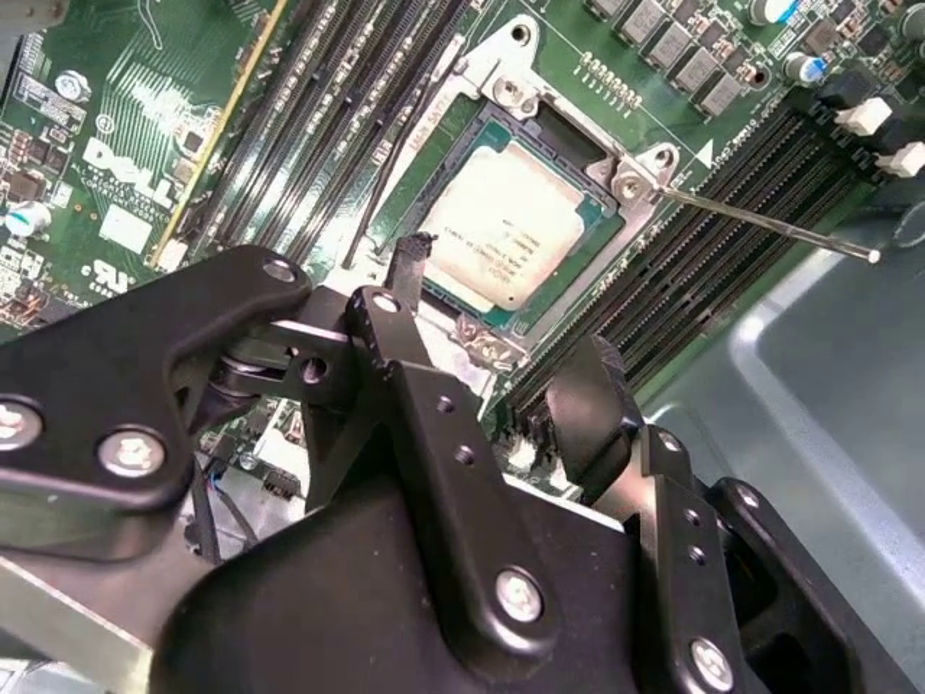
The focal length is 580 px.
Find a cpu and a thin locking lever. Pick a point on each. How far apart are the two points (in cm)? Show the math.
Cpu: at (506, 243), depth ≈ 17.6 cm
Thin locking lever: at (766, 223), depth ≈ 13.2 cm
Difference across the image ≈ 5.7 cm
Depth difference = 17.6 − 13.2 = 4.4 cm
Distance = √(difference across the image² + depth difference²) = √(5.7² + 4.4²) = 7.2 cm
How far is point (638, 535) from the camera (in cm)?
9.3
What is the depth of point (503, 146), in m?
0.164
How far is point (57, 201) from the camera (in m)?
0.173
